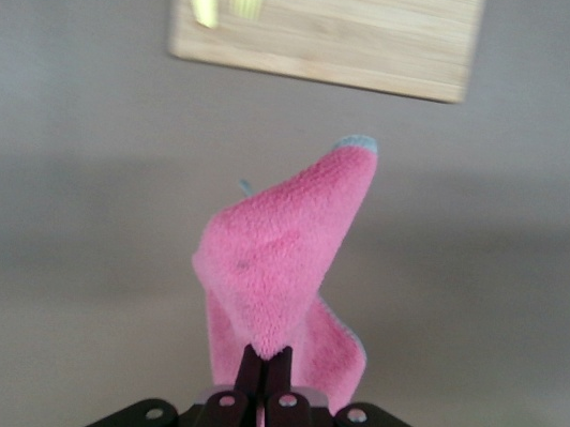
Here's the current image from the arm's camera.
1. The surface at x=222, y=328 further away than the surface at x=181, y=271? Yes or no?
no
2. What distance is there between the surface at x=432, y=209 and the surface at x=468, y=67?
17.4 centimetres
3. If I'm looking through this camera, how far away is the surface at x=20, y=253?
46.3 centimetres
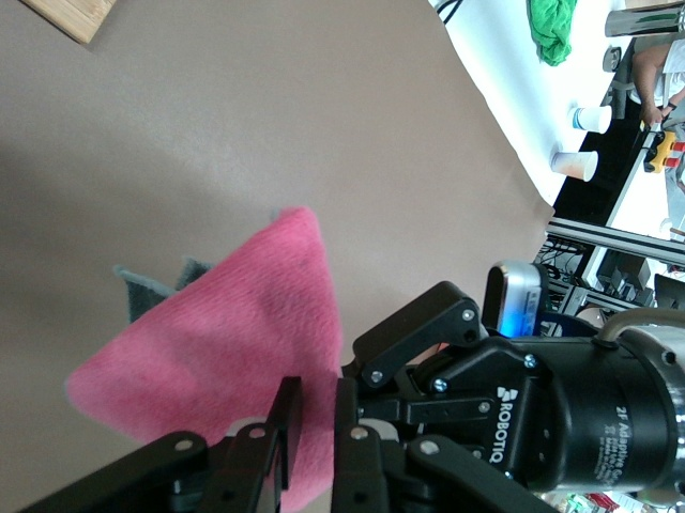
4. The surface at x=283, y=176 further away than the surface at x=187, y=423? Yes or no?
yes
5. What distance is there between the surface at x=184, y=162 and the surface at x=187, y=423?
34.6 centimetres
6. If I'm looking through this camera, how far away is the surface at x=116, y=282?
43.4 centimetres
